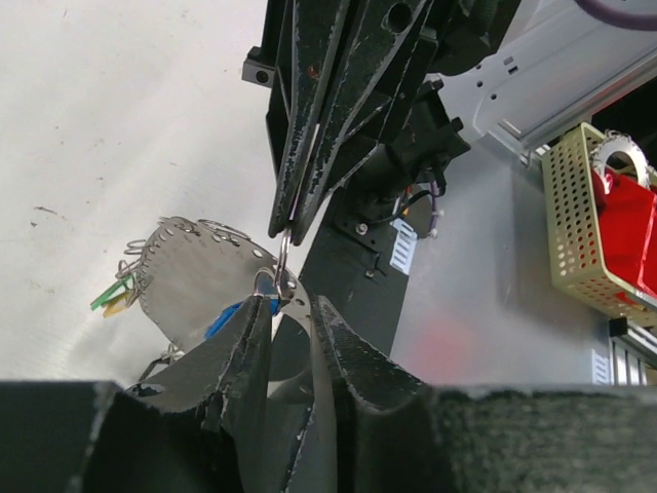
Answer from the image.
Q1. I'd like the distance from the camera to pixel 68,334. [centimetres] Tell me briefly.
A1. Depth: 33.3 cm.

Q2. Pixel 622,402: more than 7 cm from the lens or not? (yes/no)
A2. no

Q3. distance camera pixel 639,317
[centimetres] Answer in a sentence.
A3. Pixel 639,317 sits about 69.3 cm away.

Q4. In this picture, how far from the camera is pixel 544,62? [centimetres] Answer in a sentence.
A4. The camera is 41.9 cm from pixel 544,62.

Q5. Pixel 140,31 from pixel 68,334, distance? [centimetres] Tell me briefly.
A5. Somewhere around 34.3 cm.

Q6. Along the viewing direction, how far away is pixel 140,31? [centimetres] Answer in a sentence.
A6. The depth is 48.2 cm.

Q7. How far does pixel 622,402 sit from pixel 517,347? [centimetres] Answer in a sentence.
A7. They're about 61.3 cm apart.

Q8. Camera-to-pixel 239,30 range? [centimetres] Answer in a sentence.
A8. I'd say 55.9 cm.

